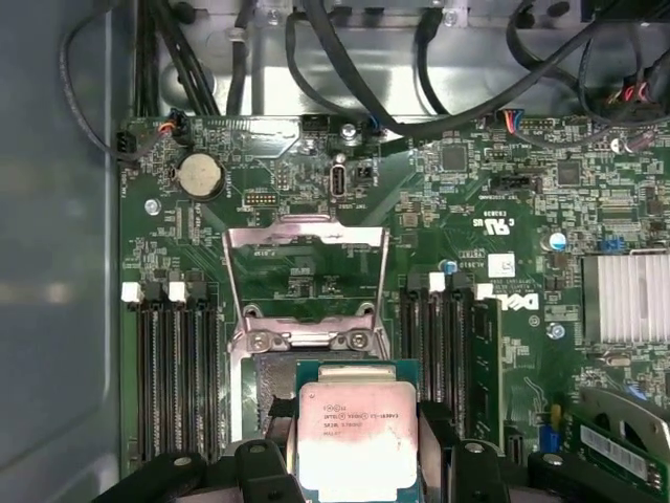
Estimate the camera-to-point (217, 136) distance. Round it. About 0.20 meters.
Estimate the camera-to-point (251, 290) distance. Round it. About 0.20 meters.
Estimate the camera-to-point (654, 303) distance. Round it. About 0.20 meters.
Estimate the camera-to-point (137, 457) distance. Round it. About 0.19 meters.
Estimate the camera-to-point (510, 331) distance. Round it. About 0.20 meters.
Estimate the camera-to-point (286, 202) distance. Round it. About 0.20 meters.
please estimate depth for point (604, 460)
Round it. About 0.16 meters.
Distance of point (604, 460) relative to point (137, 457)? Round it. About 0.20 meters.
